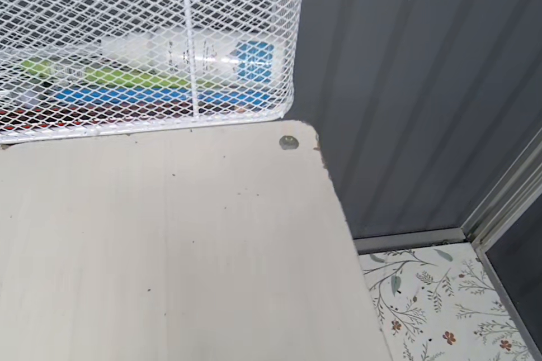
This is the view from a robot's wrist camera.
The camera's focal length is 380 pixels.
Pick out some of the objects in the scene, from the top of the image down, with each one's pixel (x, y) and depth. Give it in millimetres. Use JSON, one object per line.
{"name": "white bottle", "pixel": [221, 57], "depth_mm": 241}
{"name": "green pen", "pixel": [43, 70], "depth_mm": 247}
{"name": "blue pen", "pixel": [78, 96], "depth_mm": 245}

